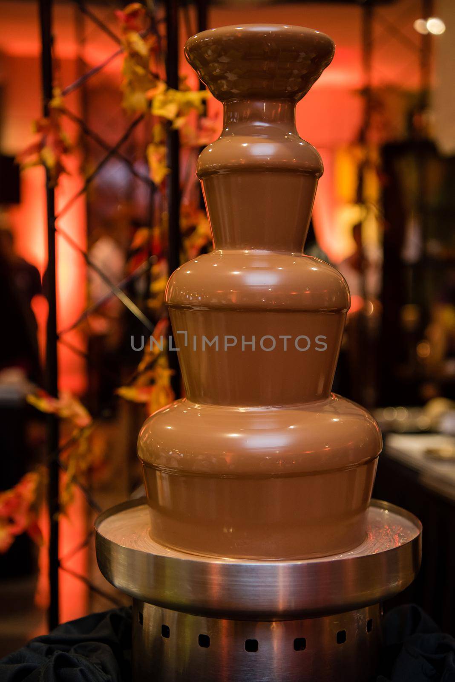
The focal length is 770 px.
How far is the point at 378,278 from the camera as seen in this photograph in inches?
200

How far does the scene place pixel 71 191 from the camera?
284 inches

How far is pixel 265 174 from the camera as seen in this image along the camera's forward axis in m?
0.88

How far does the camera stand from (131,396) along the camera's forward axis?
4.83 feet

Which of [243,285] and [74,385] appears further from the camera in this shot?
[74,385]

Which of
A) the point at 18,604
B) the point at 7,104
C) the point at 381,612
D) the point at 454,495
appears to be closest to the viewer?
the point at 381,612

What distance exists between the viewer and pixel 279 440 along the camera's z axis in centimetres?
82

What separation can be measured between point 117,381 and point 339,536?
2.78 ft

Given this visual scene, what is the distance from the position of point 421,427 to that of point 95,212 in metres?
5.14

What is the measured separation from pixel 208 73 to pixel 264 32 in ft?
0.29

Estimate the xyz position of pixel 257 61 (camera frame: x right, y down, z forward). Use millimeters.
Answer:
(33, -309, 852)

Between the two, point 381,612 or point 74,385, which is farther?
point 74,385

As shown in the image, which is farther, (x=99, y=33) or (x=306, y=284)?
(x=99, y=33)

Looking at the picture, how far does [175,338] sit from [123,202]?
3.63 meters

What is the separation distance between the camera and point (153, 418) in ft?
3.02

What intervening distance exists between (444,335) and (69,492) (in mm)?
3521

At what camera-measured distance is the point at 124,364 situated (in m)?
5.18

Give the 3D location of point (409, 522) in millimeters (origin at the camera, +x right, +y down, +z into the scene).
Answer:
(236, 235, 997)

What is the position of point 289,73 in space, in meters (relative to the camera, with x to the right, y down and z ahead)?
(0.07, -0.30, 0.87)

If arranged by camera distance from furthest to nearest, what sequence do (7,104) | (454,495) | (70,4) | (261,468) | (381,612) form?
(7,104), (70,4), (454,495), (381,612), (261,468)

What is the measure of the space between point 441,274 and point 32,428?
10.6ft

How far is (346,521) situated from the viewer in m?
0.86

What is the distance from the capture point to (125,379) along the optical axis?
5.58 ft
